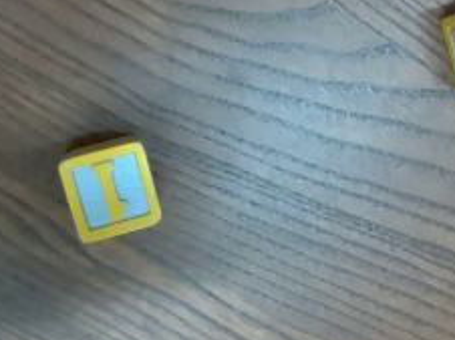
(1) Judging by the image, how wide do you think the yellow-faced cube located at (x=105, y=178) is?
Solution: 2.9 cm.
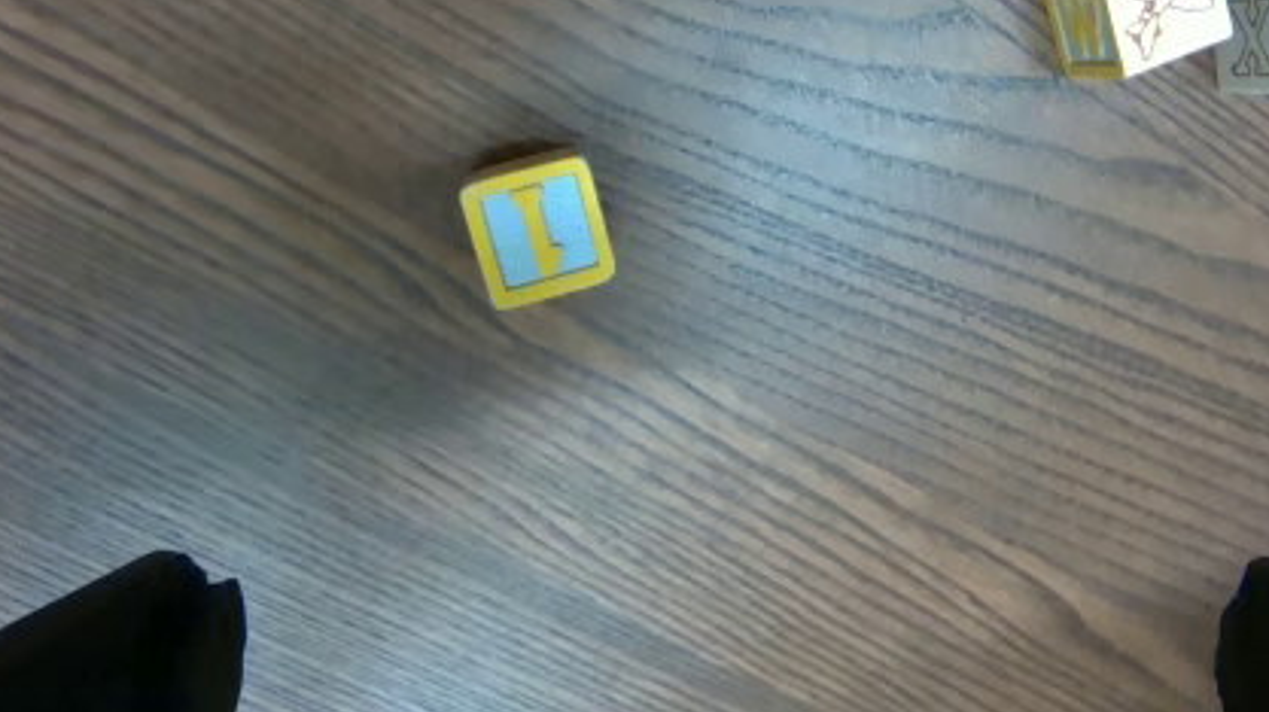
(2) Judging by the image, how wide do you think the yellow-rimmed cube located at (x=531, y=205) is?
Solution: 2.9 cm.
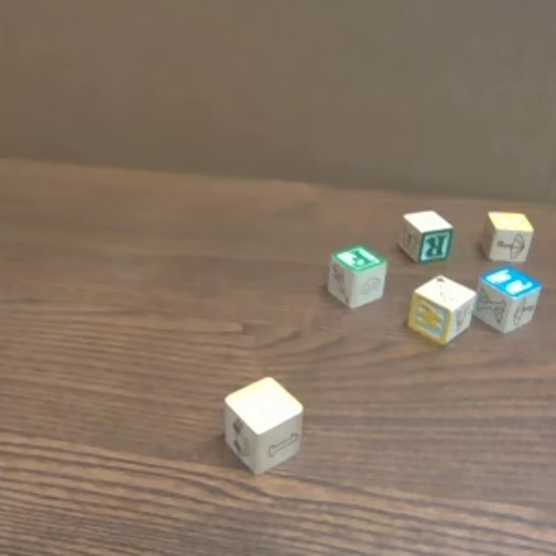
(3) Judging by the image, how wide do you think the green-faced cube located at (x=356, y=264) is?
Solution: 4.0 cm.
